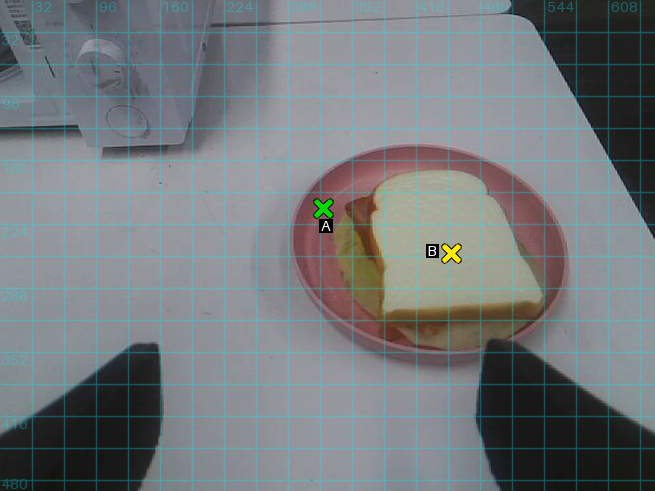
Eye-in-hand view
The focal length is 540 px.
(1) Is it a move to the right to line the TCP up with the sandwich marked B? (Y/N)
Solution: Y
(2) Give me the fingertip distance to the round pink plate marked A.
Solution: 352 millimeters
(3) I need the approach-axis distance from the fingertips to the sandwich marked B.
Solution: 254 millimeters
